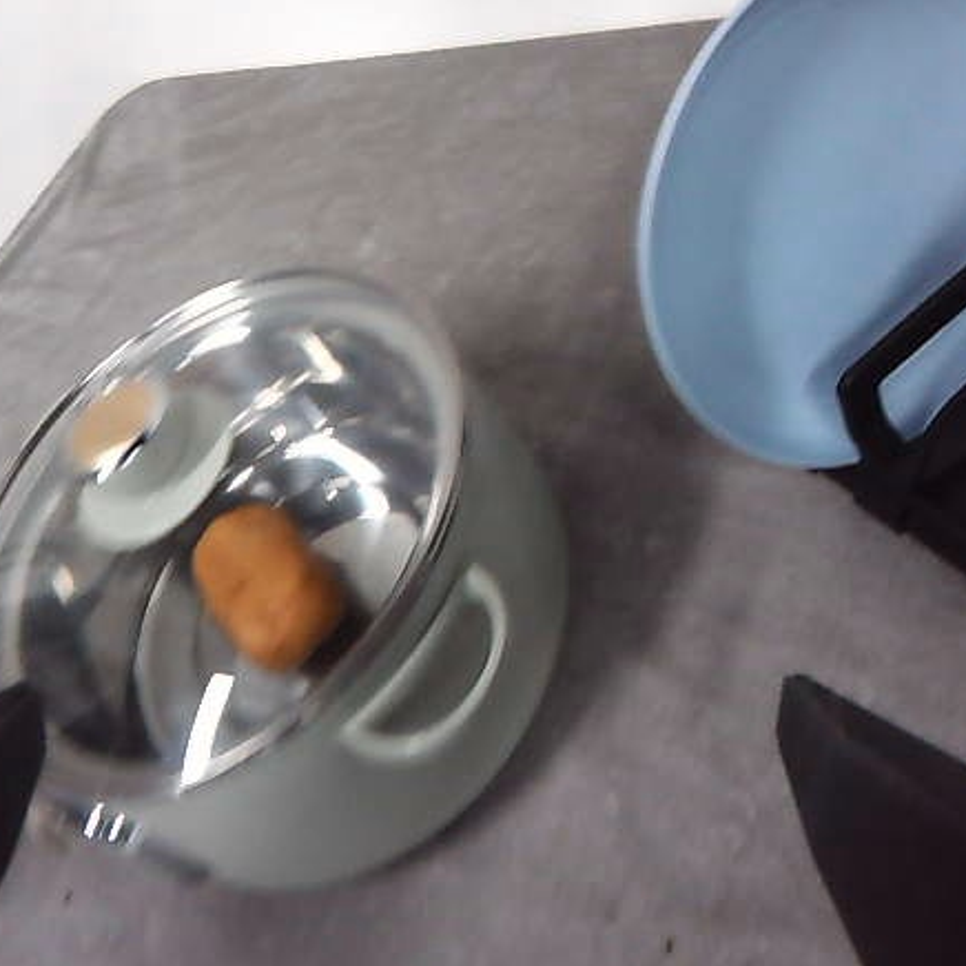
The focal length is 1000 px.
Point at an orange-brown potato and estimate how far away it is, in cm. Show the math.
Position in the image: (271, 594)
Edges: (218, 624), (308, 550)
Apparent span = sqrt((308 - 218)**2 + (624 - 550)**2) = 117 px
True span ~ 5.1 cm
Distance = focal length * true span / apparent span = 1000 * 5.1 / 117 = 43.6 cm
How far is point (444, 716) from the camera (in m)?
0.344
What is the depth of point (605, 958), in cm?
37.6
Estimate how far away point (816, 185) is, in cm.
39.1
